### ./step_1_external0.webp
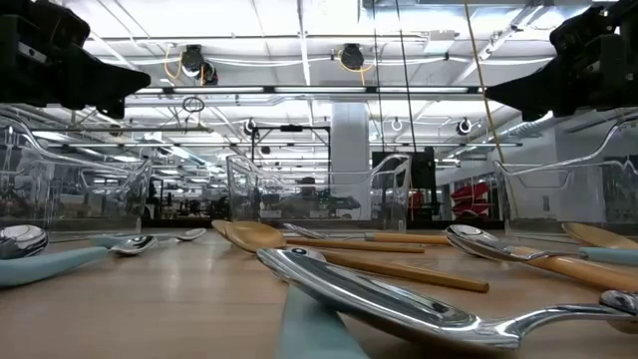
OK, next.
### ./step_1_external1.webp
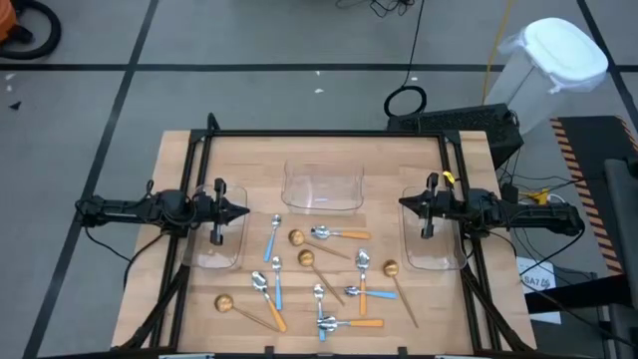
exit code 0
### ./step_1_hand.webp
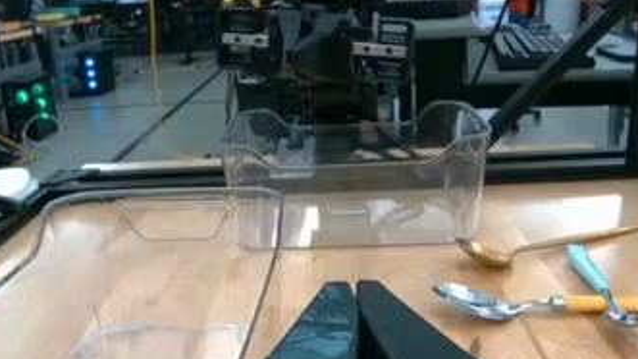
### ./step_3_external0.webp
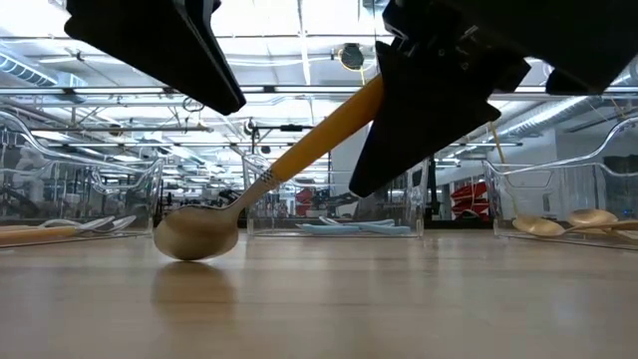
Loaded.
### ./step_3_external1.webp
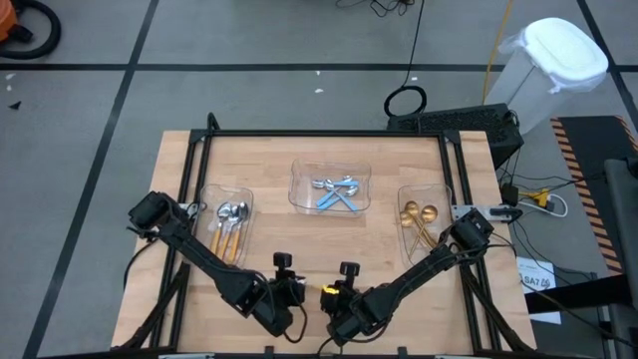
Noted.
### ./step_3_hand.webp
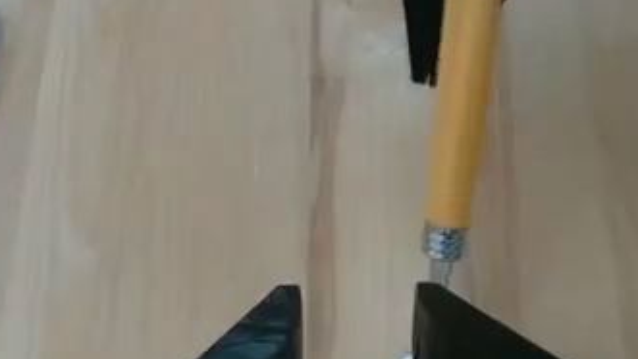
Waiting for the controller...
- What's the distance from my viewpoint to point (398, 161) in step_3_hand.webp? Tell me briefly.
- Maybe 0.220 m.
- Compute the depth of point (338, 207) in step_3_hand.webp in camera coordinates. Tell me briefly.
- 0.222 m, roughly.
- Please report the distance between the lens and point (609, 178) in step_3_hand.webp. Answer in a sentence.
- I'd say 0.193 m.
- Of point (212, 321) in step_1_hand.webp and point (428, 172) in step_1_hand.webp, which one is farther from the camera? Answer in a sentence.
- Point (428, 172) in step_1_hand.webp is the farther one.
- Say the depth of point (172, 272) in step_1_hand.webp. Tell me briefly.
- 0.565 m or so.
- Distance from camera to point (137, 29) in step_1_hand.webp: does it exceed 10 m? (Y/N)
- N
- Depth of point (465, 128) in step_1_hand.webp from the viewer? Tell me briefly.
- Maybe 0.624 m.
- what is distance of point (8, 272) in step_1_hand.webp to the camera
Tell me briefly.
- Around 0.581 m.
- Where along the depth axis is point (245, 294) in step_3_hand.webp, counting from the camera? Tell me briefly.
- Depth: 0.223 m.
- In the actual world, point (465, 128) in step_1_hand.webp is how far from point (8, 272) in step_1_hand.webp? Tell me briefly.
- roughly 0.465 m
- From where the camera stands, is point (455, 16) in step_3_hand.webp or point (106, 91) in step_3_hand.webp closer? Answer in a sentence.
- I'd say point (455, 16) in step_3_hand.webp.
